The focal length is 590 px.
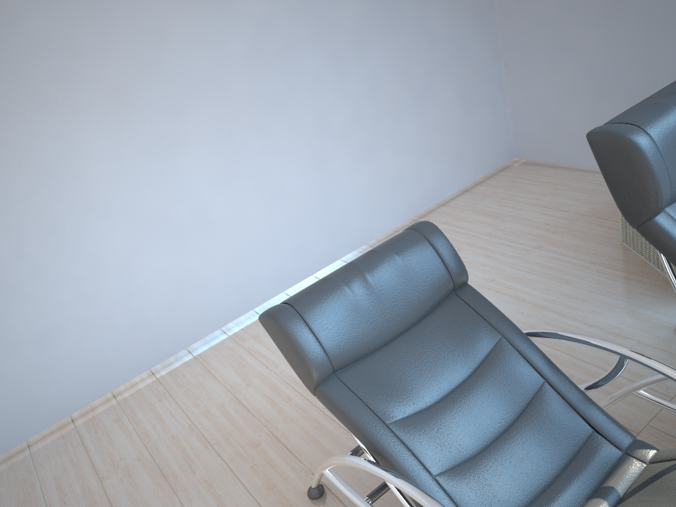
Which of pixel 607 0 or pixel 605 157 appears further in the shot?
pixel 607 0

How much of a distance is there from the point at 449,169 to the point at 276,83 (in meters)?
1.65

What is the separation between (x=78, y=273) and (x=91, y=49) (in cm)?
117

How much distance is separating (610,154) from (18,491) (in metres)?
3.07

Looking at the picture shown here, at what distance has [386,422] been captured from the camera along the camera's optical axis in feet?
5.86

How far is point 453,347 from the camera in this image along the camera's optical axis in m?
2.00

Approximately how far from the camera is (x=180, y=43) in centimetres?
320

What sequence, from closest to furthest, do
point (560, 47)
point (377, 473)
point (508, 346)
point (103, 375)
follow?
point (377, 473), point (508, 346), point (103, 375), point (560, 47)

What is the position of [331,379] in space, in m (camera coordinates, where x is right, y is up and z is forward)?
(-0.02, -0.41, 1.88)

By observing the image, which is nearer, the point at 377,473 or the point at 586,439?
the point at 377,473

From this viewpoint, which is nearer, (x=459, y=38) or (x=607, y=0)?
(x=607, y=0)

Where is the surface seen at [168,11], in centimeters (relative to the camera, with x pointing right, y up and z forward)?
(-91, 129, 312)

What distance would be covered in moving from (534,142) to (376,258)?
3.20 m

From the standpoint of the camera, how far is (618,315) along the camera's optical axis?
9.56ft

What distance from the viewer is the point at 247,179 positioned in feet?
11.9

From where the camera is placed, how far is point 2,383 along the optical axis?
10.1 feet

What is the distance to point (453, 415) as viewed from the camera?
185 centimetres

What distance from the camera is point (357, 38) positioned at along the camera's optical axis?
151 inches

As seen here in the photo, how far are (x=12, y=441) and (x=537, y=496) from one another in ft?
9.11

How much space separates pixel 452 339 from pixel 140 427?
1929 millimetres

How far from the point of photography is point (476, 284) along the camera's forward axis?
11.5 feet

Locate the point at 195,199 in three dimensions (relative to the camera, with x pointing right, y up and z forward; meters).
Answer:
(-0.84, 0.32, 3.45)

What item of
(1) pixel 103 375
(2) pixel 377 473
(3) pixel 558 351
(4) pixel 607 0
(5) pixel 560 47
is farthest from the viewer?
(5) pixel 560 47
